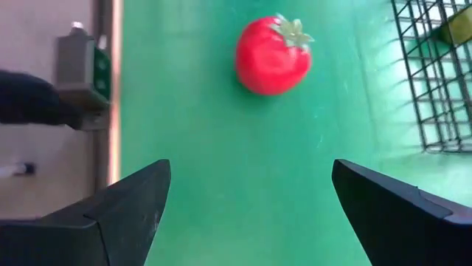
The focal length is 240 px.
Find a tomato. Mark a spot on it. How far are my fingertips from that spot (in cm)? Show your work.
Where the fingertips would meet: pixel (260, 174), depth ≈ 10.9 cm
Tomato: pixel (273, 50), depth ≈ 20.6 cm
Ahead = object depth - fingertip depth = 20.6 - 10.9 = 9.7 cm
Right of the fingertips ≈ 2.1 cm
Down from the fingertips ≈ -9.1 cm
Total distance = sqrt(ahead^2 + right^2 + down^2) = sqrt(9.7^2 + 2.1^2 + (-9.1)^2) = 13.5 cm
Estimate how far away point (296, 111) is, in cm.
26.1
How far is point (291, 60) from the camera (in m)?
0.209
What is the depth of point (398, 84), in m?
0.296
